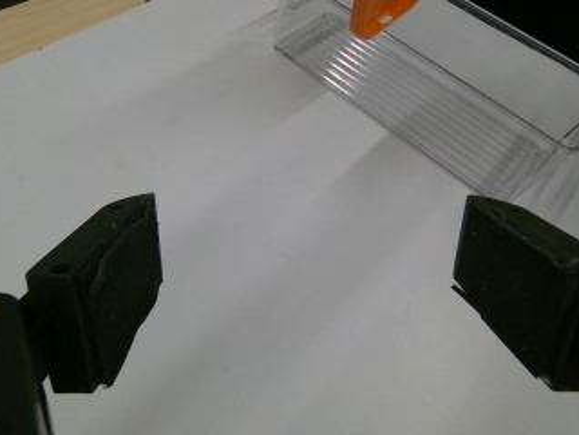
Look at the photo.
- From the camera, how far is the case seen at [435, 100]? No need to be exact.
- 0.37 meters
- How far does the tray seen at [480, 100] lie from the point of view of this shot? No need to be exact.
- 0.27 meters
- When you look at this photo, can you tell me which of the two, the spot at [351, 73] or the spot at [520, 229], is positioned farther away from the camera that took it?
- The spot at [351, 73]
- Given the spot at [503, 189] and the spot at [303, 319], return the one farther from the camera.
- The spot at [503, 189]
- Farther one, the spot at [507, 267] or the spot at [243, 352]?
- The spot at [243, 352]
- The spot at [62, 229] is how far from the camera? No need to be exact.
- 0.25 meters
